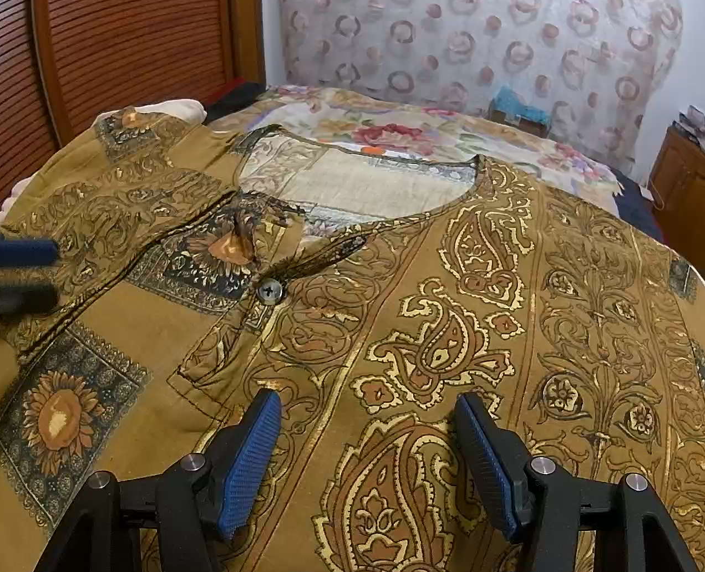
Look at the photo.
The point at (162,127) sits 26.2 centimeters from the camera.
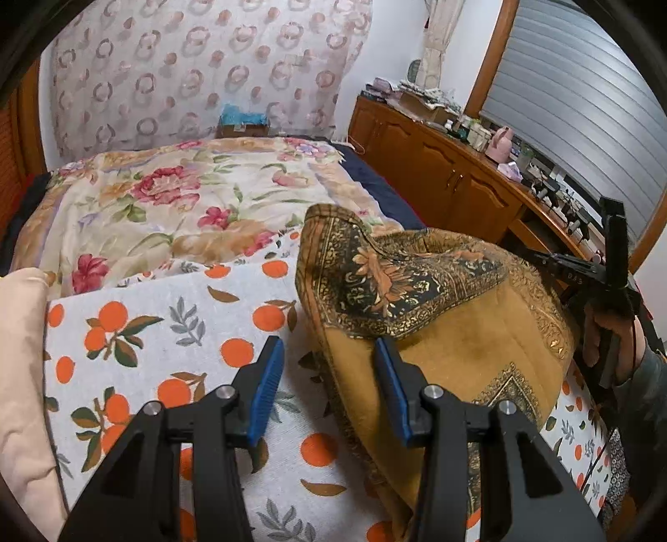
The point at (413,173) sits 145.6 centimeters from the camera.
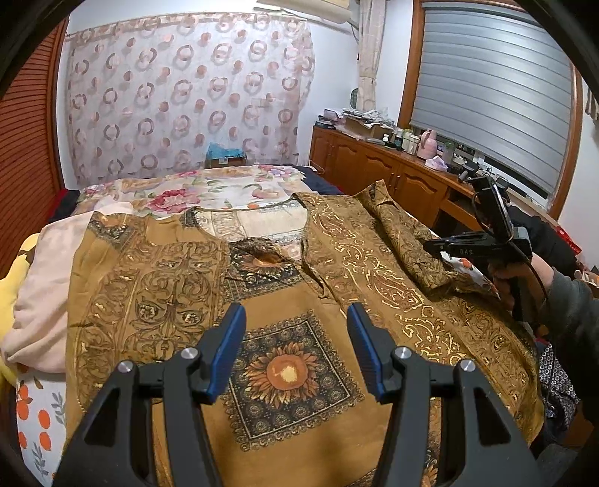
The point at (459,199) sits 107.4 centimeters from the camera.
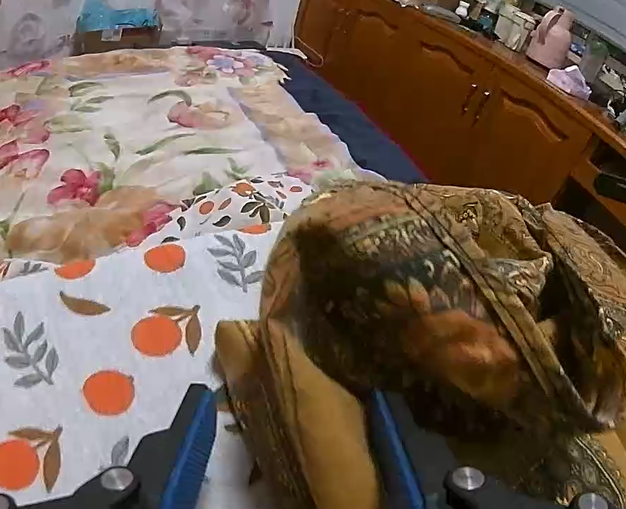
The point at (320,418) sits 10.8 centimeters from the camera.
